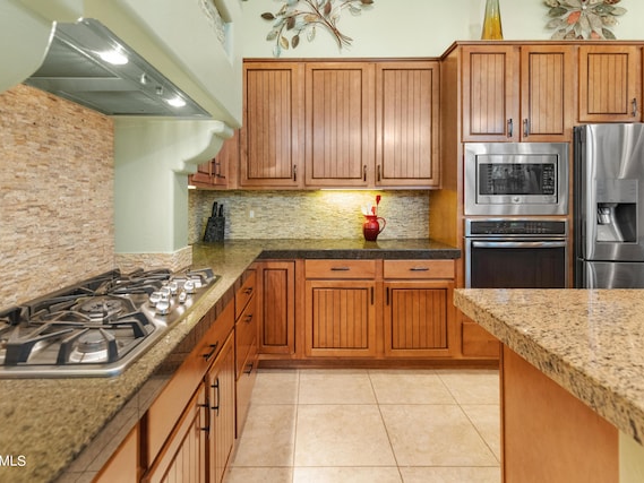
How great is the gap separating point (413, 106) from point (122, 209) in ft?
7.63

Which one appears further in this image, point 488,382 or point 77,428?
point 488,382

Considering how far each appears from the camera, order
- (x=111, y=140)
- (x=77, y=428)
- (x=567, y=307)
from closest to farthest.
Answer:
(x=77, y=428) < (x=567, y=307) < (x=111, y=140)

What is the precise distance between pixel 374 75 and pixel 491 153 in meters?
1.08

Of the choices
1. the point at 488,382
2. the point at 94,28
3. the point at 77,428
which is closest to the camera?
the point at 77,428

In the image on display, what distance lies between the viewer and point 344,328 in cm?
325

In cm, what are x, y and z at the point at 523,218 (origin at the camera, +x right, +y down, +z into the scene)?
(140, -16, 317)

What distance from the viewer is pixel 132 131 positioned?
6.99 feet

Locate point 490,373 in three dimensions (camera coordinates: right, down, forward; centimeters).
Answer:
(121, 95, 326)

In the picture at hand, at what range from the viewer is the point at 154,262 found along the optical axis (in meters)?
2.17

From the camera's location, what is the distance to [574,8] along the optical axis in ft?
12.3

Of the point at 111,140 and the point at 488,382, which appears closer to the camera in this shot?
the point at 111,140

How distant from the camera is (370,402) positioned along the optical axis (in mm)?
2772

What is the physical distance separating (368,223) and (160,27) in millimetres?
2750

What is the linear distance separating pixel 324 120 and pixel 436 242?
1304 mm

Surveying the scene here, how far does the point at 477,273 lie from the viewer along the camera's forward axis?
3.20m

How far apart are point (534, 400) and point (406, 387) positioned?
78.1 inches

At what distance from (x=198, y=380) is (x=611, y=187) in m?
2.97

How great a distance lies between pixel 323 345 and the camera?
3.25 meters

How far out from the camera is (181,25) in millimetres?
1225

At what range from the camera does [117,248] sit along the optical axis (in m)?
2.16

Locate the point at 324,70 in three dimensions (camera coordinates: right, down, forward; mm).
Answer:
(16, -1325, 3467)

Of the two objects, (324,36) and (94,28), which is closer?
(94,28)
